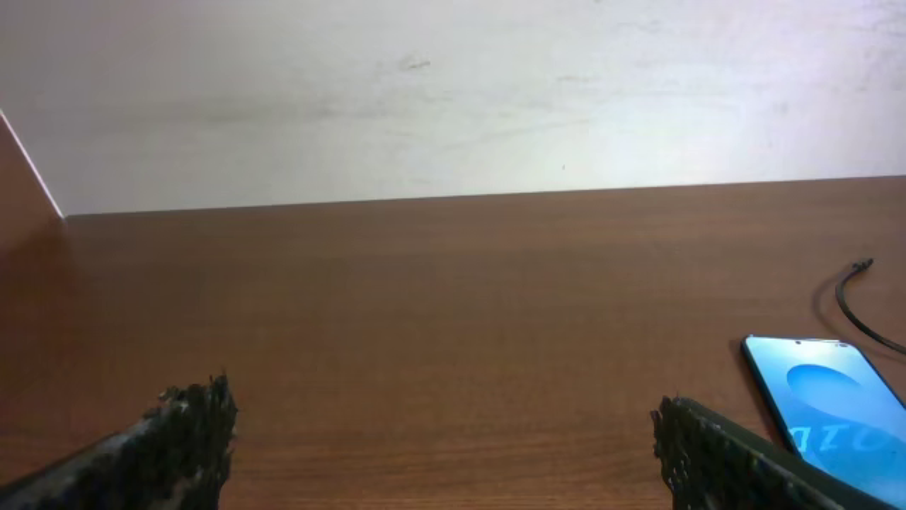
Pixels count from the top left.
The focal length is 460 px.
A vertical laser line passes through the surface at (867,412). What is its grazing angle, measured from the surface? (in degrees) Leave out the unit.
90
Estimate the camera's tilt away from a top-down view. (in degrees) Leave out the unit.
59
